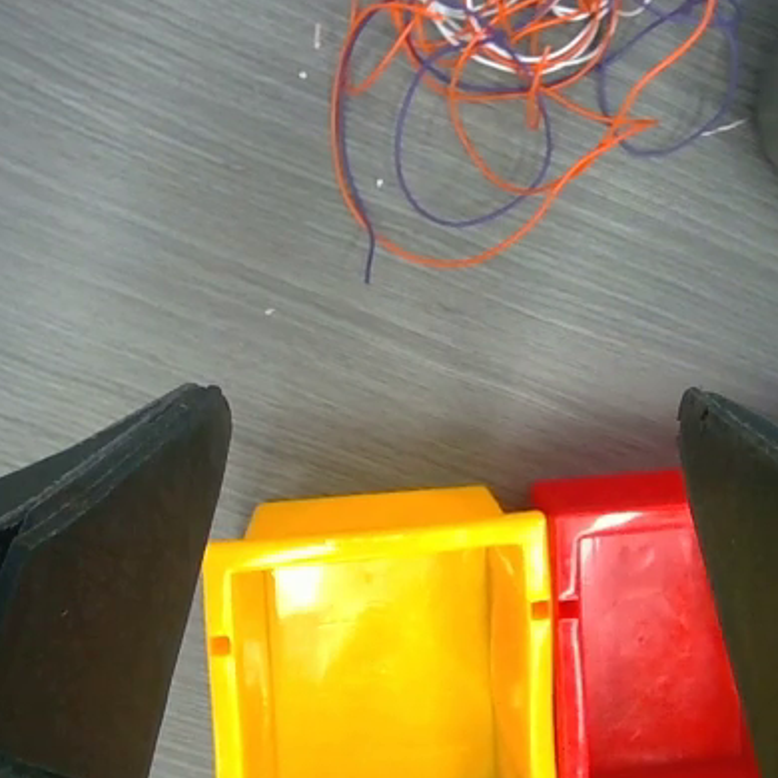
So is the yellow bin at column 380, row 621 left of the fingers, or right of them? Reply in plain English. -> I'm going with left.
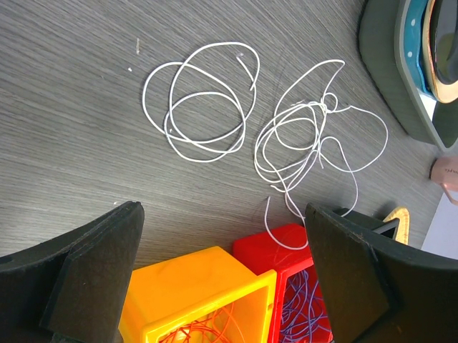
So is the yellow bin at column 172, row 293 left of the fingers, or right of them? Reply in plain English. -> I'm going with left.
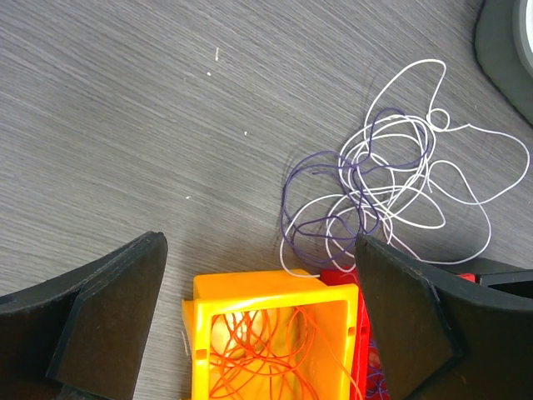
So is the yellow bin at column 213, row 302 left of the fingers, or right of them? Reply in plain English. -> I'm going with left.
